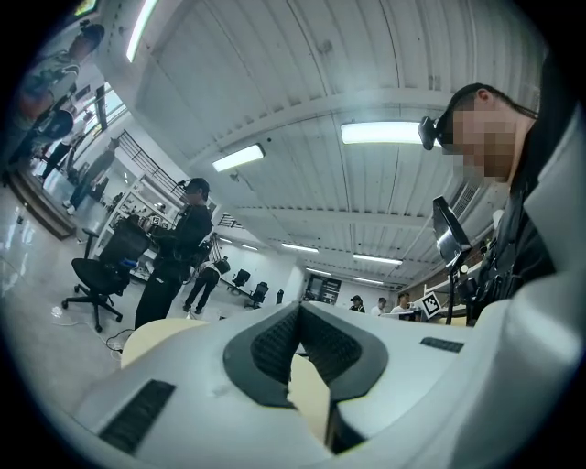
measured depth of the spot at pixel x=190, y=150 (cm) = 235.1
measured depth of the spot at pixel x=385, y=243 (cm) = 306.4
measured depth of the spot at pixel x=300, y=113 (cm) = 115.2
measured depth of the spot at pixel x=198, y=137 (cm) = 200.1
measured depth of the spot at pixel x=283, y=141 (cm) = 175.3
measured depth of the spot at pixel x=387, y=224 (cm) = 218.9
